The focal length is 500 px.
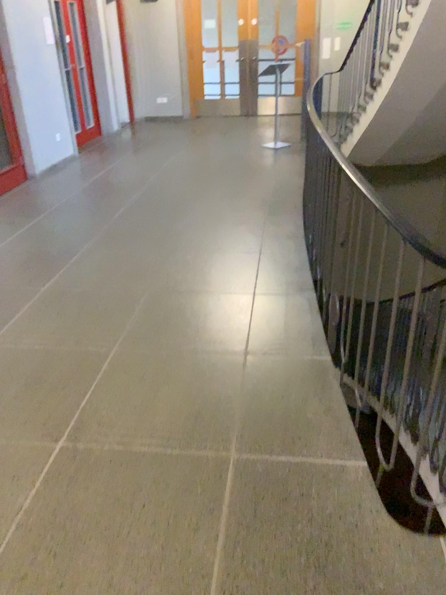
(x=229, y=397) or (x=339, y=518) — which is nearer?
(x=339, y=518)

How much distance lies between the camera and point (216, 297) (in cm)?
305

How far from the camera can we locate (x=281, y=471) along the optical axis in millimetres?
1805

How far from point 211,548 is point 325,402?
0.84m

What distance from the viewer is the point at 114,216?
4.54m

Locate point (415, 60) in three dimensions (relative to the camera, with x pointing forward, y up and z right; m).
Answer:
(4.03, 1.87, 1.58)

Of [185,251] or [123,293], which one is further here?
[185,251]

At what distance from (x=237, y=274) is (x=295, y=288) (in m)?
0.43

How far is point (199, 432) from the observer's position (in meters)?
2.00

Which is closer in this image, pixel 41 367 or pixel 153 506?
pixel 153 506

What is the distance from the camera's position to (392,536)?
1.56 meters

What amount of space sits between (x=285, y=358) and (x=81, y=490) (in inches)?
44.7

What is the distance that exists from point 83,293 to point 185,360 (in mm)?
1060

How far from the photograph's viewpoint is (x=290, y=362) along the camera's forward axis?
2422 millimetres

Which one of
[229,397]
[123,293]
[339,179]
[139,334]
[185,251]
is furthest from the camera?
[185,251]

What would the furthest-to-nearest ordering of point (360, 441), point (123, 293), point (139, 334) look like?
point (123, 293), point (139, 334), point (360, 441)

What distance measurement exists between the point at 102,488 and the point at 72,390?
62 cm

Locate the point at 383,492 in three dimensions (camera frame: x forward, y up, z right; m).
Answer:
(1.68, -0.68, 0.55)

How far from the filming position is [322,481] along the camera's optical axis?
1.76m

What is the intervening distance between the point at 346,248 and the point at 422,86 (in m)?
3.07

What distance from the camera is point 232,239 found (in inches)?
154

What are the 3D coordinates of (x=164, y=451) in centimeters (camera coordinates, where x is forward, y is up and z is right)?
(192, -62, -22)

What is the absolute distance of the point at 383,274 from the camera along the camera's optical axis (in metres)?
1.66
